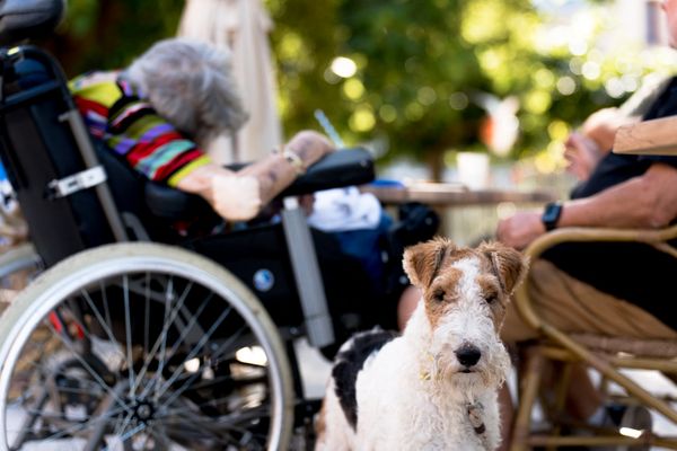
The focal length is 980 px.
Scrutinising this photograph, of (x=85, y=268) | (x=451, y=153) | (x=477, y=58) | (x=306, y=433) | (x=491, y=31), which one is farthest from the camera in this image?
(x=451, y=153)

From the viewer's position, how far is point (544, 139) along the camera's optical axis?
19.3m

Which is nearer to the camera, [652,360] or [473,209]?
[652,360]

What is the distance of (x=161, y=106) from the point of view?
3.30 m

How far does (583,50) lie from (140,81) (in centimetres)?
1407

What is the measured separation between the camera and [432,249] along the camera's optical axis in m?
2.38

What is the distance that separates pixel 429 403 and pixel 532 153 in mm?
18350

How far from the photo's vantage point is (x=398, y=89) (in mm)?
11203

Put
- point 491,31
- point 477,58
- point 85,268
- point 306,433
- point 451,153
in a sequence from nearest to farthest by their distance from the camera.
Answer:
point 85,268, point 306,433, point 477,58, point 491,31, point 451,153

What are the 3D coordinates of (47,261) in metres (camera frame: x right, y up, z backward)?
(-0.94, -0.11, -3.16)

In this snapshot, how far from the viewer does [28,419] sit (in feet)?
11.4

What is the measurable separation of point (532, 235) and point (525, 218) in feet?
0.21

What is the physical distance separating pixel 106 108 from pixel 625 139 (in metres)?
1.69

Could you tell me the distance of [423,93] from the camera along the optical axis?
13.6 m

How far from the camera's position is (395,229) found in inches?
132

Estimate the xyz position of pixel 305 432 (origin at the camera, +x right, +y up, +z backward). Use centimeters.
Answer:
(-12, -72, -340)

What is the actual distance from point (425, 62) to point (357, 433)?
8749 mm

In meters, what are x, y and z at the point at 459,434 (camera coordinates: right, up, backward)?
(0.30, -0.51, -2.40)

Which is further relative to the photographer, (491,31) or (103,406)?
(491,31)

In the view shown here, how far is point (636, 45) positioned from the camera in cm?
1611

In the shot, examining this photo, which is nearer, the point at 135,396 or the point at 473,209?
the point at 135,396

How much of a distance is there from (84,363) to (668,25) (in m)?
2.01

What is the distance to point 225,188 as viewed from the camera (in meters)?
3.03
